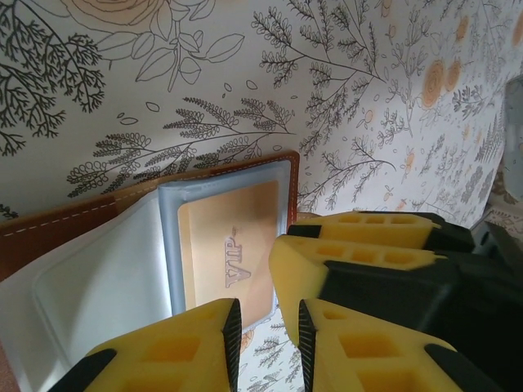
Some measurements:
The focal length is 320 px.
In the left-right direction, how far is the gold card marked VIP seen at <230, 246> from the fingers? Left 0.7 inches.
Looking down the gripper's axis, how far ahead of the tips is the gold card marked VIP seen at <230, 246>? Approximately 2.3 inches.
